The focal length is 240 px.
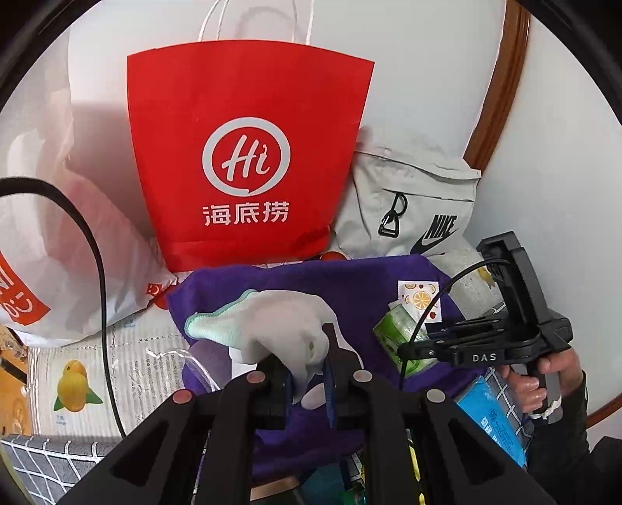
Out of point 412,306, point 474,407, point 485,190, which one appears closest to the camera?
point 474,407

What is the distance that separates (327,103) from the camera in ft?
0.60

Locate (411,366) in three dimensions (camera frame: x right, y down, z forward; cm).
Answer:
(11.2, 10.3, 22.3)

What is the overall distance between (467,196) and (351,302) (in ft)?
1.06

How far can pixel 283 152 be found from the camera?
0.21 meters

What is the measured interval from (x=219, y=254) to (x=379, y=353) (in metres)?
0.23

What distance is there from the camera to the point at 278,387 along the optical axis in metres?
0.07

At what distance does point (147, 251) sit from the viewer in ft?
0.82

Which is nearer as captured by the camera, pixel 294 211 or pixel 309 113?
pixel 309 113

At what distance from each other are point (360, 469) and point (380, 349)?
0.469 feet

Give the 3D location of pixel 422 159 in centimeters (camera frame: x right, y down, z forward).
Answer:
(17.2, -16.5, 29.9)

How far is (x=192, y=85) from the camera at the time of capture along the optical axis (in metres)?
0.14

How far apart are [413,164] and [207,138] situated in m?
0.26

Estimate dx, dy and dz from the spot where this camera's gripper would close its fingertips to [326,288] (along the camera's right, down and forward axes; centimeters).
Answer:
(2.5, -1.1, 17.7)

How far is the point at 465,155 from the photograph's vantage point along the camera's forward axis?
513 mm

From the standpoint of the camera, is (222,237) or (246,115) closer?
(246,115)

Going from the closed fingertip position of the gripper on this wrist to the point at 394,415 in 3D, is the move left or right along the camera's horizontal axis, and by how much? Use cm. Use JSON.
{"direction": "right", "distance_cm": 2.6}

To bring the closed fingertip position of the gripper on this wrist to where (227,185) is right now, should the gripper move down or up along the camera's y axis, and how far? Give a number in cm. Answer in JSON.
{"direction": "up", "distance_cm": 12.0}

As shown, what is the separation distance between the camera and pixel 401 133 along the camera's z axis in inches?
11.55

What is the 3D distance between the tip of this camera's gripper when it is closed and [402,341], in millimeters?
141

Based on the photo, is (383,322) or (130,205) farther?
(130,205)

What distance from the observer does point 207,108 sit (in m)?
0.16

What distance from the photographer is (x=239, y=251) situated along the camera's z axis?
289mm

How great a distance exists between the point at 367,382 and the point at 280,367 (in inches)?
1.24

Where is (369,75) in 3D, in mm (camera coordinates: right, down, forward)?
(60, -189, 169)

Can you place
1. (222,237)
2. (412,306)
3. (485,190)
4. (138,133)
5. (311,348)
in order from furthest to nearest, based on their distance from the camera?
1. (485,190)
2. (412,306)
3. (222,237)
4. (138,133)
5. (311,348)

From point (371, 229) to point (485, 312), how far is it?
26.2cm
